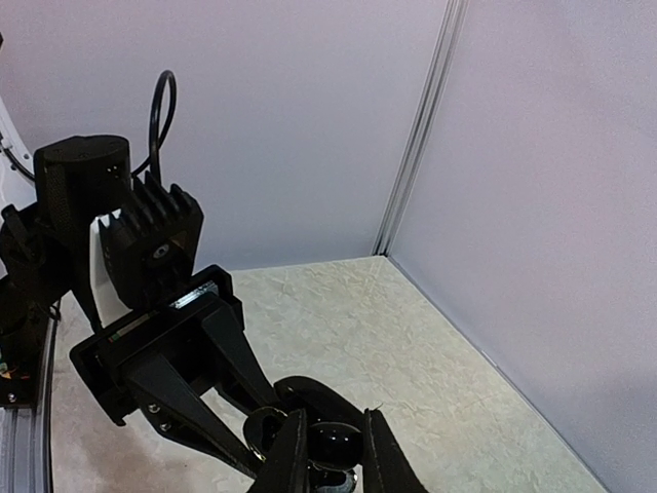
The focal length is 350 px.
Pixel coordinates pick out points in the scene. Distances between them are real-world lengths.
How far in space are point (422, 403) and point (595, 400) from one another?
0.980ft

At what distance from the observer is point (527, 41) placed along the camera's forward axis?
1.595ft

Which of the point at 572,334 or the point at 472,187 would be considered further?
the point at 472,187

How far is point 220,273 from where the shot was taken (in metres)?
0.198

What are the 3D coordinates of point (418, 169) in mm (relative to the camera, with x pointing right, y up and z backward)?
(201, 171, -769)

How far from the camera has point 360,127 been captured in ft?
2.253

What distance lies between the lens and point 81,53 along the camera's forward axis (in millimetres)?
378

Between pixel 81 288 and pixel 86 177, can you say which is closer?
pixel 86 177

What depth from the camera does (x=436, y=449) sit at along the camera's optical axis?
414 mm

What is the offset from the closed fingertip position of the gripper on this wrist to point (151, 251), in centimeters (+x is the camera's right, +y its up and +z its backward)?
(-6.2, 5.1, -1.6)

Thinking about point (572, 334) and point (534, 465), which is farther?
point (572, 334)

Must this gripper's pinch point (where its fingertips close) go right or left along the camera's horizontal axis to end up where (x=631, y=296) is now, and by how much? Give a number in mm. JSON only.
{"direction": "right", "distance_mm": 441}

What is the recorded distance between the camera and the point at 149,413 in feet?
0.478

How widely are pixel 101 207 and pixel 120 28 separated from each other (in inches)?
16.06

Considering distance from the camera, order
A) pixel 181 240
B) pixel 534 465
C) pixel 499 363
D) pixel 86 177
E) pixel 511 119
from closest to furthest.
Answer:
pixel 181 240 → pixel 86 177 → pixel 534 465 → pixel 511 119 → pixel 499 363

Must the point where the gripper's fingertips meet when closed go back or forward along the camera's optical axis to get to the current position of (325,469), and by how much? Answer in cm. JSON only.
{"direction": "back", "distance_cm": 3.0}

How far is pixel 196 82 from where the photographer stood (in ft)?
1.624

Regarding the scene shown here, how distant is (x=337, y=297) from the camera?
667 mm

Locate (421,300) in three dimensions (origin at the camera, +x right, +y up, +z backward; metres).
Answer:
(0.193, -0.117, -0.717)

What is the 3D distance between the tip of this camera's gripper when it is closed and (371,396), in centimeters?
42.5

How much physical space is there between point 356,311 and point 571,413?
17.36 inches

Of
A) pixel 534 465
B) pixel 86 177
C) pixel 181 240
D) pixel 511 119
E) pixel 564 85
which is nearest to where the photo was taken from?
pixel 181 240

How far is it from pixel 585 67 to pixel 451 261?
462mm

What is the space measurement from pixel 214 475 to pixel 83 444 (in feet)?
0.540

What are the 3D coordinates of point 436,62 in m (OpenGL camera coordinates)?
(0.229, 0.393, -0.660)

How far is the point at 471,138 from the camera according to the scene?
63.2 centimetres

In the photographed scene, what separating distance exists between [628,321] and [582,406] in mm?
165
